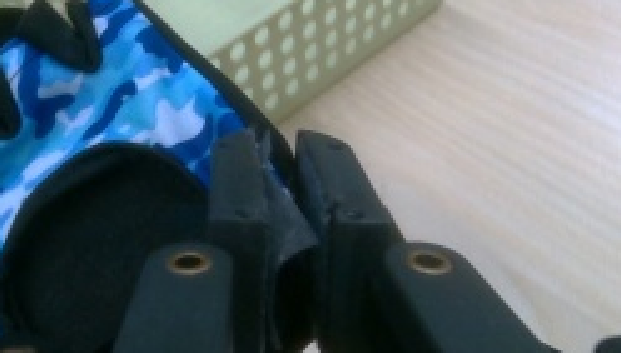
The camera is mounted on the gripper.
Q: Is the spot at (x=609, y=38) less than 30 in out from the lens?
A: yes
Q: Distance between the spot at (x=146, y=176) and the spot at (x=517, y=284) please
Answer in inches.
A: 7.8
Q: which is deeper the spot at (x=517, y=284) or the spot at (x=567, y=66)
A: spot at (x=567, y=66)
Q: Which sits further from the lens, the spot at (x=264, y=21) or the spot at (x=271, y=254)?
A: spot at (x=264, y=21)
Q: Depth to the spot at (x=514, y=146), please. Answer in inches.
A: 11.6
